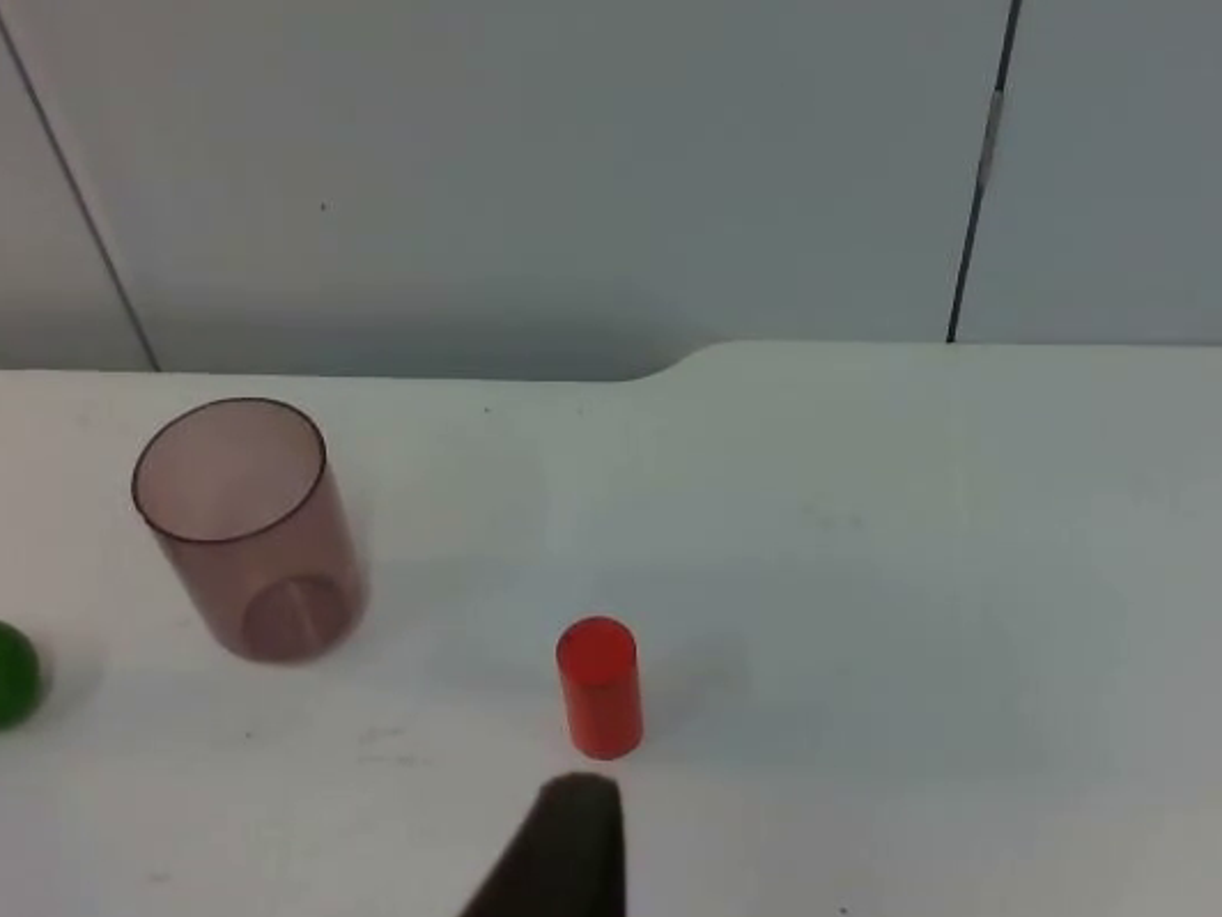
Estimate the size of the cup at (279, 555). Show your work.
Physical span ≈ 11.1 cm
Endpoints: (193, 410), (333, 645)
Span in pixels = √((333 − 193)² + (645 − 410)²) = 274 px
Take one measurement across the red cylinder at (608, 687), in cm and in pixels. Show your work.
Physical span ≈ 2.7 cm
Endpoints: (564, 691), (637, 685)
Span in pixels = √((637 − 564)² + (691 − 685)²) = 73 px
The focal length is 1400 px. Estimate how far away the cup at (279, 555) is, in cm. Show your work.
Distance from the camera = focal length × physical span ÷ span in pixels = 1400 × 11.1 ÷ 274 = 56.7 cm
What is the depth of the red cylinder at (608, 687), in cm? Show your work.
Distance from the camera = focal length × physical span ÷ span in pixels = 1400 × 2.7 ÷ 73 = 51.8 cm
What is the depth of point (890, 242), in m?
0.644
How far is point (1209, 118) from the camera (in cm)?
58.2
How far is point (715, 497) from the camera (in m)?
0.634
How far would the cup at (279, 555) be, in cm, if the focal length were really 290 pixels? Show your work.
Distance from the camera = focal length × physical span ÷ span in pixels = 290 × 11.1 ÷ 274 = 11.7 cm
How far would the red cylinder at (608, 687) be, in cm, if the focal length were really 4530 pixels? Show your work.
Distance from the camera = focal length × physical span ÷ span in pixels = 4530 × 2.7 ÷ 73 = 167.5 cm
